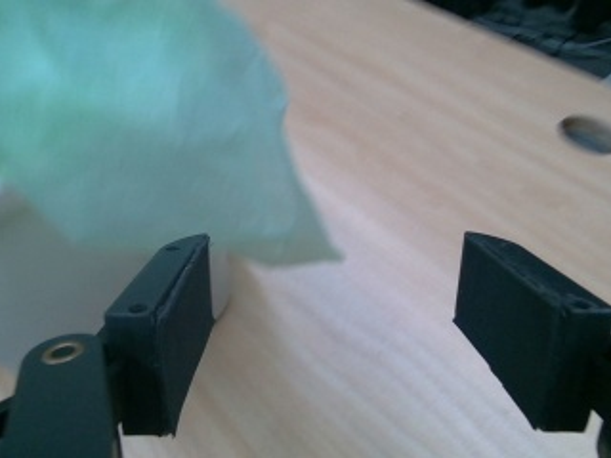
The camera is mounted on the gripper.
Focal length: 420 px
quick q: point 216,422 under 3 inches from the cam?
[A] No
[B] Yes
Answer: [A]
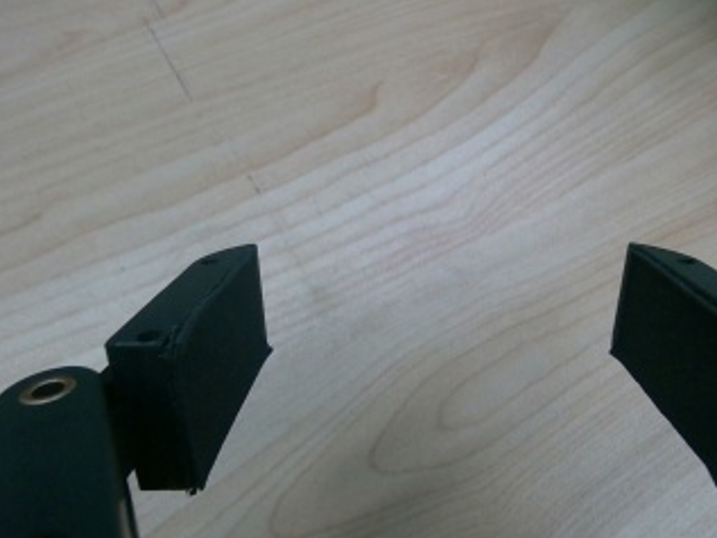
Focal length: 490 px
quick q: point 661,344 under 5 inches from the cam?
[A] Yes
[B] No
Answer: [A]
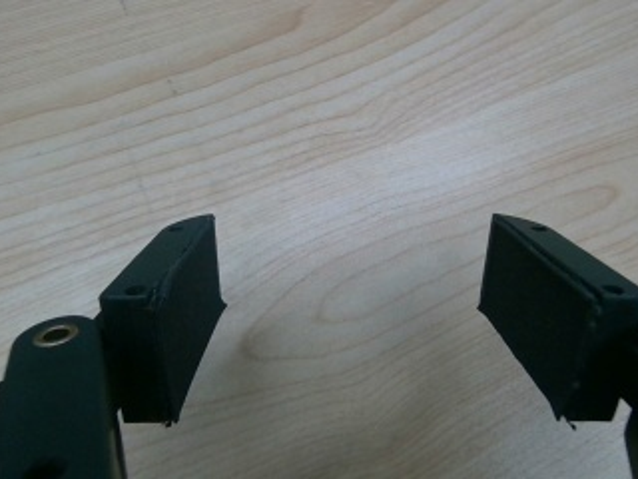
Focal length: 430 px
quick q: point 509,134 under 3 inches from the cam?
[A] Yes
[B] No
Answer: [B]
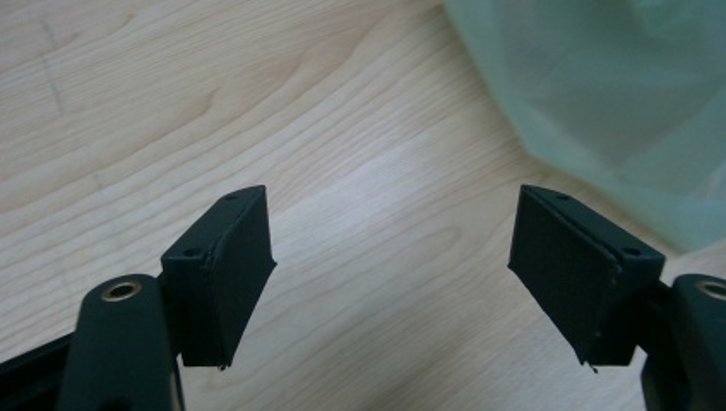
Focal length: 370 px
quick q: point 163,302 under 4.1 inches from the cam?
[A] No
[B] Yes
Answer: [B]
